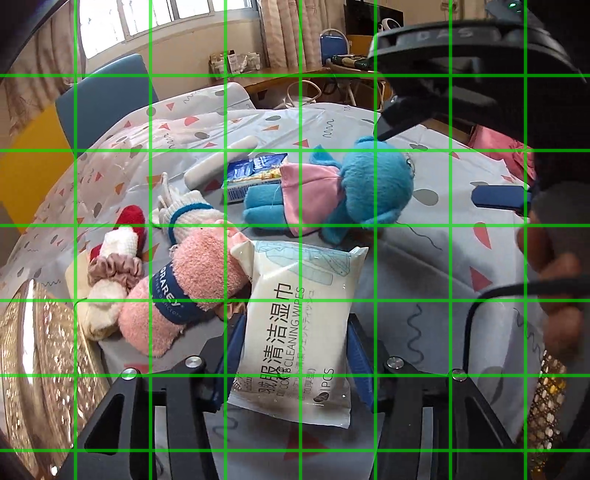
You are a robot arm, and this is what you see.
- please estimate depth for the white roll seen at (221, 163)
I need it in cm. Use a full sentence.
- The z-distance from the camera to the white roll seen at (221, 163) is 23.8 cm.
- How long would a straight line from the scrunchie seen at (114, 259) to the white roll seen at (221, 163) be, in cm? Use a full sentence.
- Measured in 3D, the distance from the scrunchie seen at (114, 259) to the white roll seen at (221, 163) is 15.9 cm.
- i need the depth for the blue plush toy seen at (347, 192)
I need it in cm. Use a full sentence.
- The camera depth at the blue plush toy seen at (347, 192) is 16.2 cm.
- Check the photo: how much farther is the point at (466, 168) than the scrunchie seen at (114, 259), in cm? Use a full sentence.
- The point at (466, 168) is farther from the camera than the scrunchie seen at (114, 259) by 10.2 cm.
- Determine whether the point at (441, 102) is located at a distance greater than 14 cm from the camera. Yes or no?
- no
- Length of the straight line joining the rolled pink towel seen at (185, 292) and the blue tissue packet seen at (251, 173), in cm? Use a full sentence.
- In the real scene, the rolled pink towel seen at (185, 292) and the blue tissue packet seen at (251, 173) are separated by 14.6 cm, point to point.
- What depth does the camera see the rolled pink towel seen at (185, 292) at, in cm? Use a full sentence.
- The distance between the lens and the rolled pink towel seen at (185, 292) is 13.7 cm.
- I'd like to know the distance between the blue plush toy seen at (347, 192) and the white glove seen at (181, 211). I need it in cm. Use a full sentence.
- The distance separating the blue plush toy seen at (347, 192) and the white glove seen at (181, 211) is roughly 14.3 cm.
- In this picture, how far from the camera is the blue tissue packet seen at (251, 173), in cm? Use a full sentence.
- Seen from the camera, the blue tissue packet seen at (251, 173) lies at a depth of 22.7 cm.
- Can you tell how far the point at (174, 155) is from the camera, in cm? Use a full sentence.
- The camera depth at the point at (174, 155) is 30.3 cm.
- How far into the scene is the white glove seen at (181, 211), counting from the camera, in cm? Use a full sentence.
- From the viewpoint of this photo, the white glove seen at (181, 211) is 18.3 cm away.
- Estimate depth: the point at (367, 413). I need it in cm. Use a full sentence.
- The z-distance from the camera to the point at (367, 413) is 11.0 cm.
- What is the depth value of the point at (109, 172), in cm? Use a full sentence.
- The photo places the point at (109, 172) at a depth of 30.8 cm.
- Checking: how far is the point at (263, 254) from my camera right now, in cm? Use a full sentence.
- From where the picture was taken, the point at (263, 254) is about 11.6 cm away.
